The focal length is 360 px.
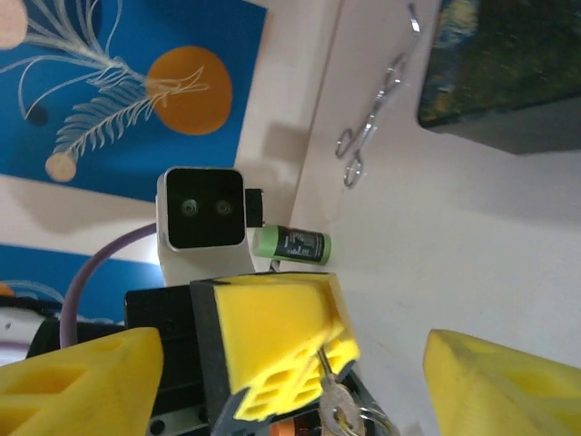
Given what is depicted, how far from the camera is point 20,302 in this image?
1.270 feet

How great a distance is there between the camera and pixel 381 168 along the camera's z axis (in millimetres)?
431

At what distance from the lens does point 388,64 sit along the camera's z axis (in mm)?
464

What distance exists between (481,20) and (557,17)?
49 mm

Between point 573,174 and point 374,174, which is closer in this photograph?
point 573,174

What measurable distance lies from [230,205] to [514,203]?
20.4cm

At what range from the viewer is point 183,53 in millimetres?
657

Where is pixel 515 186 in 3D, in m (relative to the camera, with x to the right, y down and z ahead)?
(0.164, -0.022, 0.255)

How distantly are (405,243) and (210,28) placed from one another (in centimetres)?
55.0

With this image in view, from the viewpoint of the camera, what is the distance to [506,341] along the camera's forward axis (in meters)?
0.241

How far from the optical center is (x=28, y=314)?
35.7 centimetres

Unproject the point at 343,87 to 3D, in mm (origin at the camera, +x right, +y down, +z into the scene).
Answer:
(93, -214, 590)

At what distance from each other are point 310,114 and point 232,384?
697 millimetres

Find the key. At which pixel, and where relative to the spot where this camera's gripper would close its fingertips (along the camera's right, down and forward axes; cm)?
(332, 400), offset (1.2, 2.0, 1.1)

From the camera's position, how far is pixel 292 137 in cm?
74.6

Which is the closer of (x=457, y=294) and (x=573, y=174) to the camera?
(x=573, y=174)

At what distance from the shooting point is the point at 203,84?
677 millimetres

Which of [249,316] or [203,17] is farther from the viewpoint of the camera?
[203,17]
